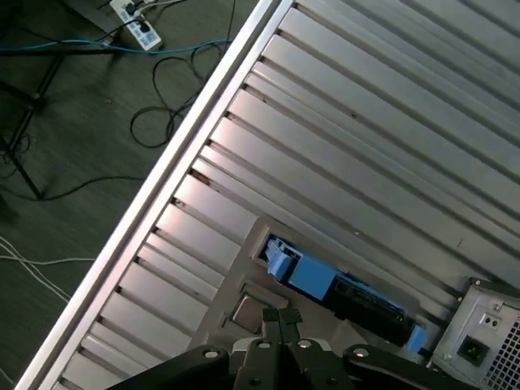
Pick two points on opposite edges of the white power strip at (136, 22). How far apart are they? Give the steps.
Actual size ≈ 7.4 cm
Edges: (128, 29), (144, 17)
Size in pixels = √((144 - 128)² + (29 - 17)²) = 20 px
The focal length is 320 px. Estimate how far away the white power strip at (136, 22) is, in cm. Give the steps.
Distance from the camera = focal length · actual size / size in pixels = 320 · 7.4 / 20 = 118.4 cm
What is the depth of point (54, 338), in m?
0.363
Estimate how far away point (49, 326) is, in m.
1.175
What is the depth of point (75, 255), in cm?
118.4
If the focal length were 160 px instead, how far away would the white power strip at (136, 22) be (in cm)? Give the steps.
Distance from the camera = focal length · actual size / size in pixels = 160 · 7.4 / 20 = 59.2 cm
